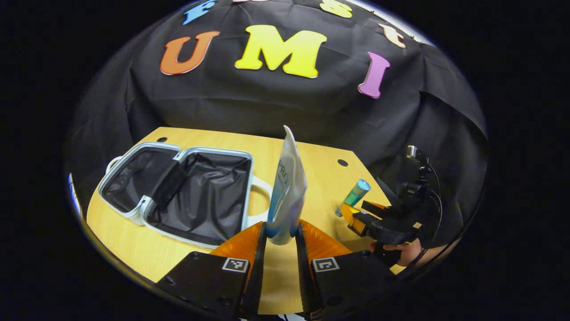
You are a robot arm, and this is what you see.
Q: Guess how far point <267, 208> is from the lens. Use centimetres.
A: 34.7 cm
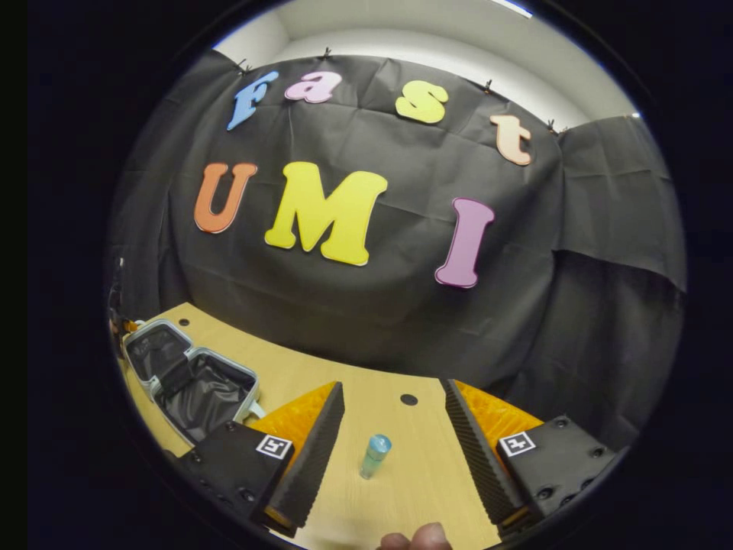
Q: Guess how far point <473, 362> is from the lens. Use centimetres.
A: 79.4 cm
